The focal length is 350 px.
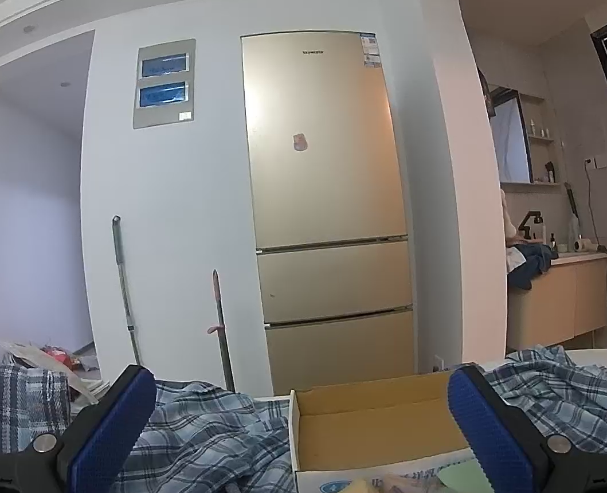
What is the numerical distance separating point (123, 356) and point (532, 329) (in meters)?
1.999

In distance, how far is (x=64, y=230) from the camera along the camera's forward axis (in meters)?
3.014

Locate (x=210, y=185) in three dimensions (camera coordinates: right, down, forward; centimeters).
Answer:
(-44.7, -29.6, 163.8)

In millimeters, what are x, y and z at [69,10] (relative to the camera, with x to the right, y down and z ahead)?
(-1379, -1432, 1384)

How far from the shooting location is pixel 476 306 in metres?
1.306

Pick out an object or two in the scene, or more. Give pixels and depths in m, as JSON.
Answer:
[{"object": "rumpled blue plaid shirt", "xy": [200, 458], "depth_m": 0.307}, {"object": "open cardboard box", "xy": [372, 422], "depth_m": 0.396}, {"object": "gold fridge", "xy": [325, 199], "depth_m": 1.172}]

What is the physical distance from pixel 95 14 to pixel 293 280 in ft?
6.552

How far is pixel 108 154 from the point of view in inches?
62.46

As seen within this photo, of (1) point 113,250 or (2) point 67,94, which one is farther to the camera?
(2) point 67,94

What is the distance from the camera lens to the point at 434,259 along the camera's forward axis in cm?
153.2

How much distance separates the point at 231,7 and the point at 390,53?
3.086 ft

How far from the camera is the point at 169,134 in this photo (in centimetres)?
162.0

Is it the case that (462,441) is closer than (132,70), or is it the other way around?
(462,441)

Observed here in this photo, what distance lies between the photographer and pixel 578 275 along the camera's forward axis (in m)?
1.338

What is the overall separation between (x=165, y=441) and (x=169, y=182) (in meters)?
1.489

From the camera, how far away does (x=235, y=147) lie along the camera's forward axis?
165.2cm

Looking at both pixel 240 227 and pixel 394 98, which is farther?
pixel 394 98

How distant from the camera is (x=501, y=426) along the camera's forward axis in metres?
0.070
